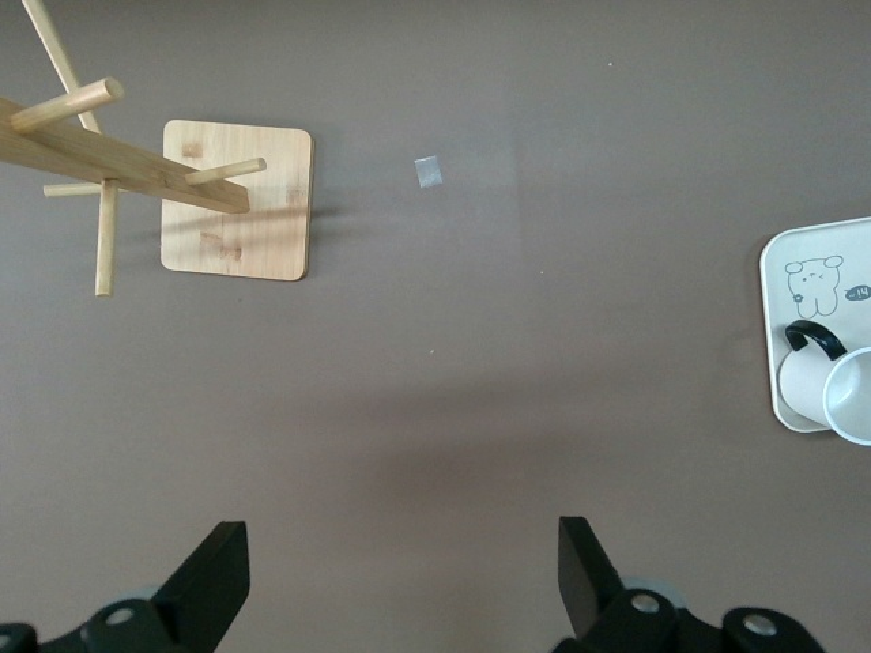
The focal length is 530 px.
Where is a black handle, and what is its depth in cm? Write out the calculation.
Location: (803, 329)
Edge pixels: (786, 331), (843, 346)
Span in pixels = sqrt((843 - 786)^2 + (346 - 331)^2) = 59 px
Actual span: about 5.6 cm
Depth = focal length * actual span / span in pixels = 530 * 5.6 / 59 = 50.3 cm
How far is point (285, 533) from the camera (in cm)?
61.1
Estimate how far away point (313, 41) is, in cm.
54.9
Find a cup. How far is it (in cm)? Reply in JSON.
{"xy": [824, 377], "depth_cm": 49.2}
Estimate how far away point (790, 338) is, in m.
0.547
